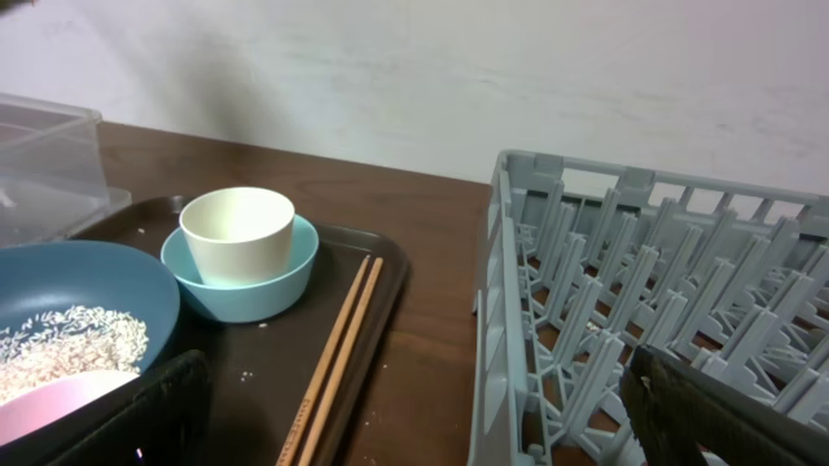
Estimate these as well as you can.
Which is more near to the fingers, the light-blue bowl at (251, 303) or the rice?
light-blue bowl
What's the fingertip-to-target distance if the target is the white cup, in centimetres? Leave out the unit.
28
how far ahead along the gripper direction is the black tray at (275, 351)
(in centimetres) Leave out the unit.
17
How should I move, left or right, to get my gripper in line with the black tray?
left
